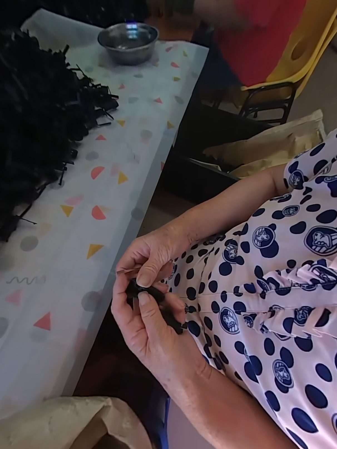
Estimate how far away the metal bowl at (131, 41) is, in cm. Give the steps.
Opposite edges: (97, 37), (158, 37)
True size ≈ 22.3 cm
Size in the image = 158 − 97 = 61 px
Focal length ≈ 180 px
Depth = focal length × true size ÷ size in the image = 180 × 22.3 ÷ 61 = 65.8 cm
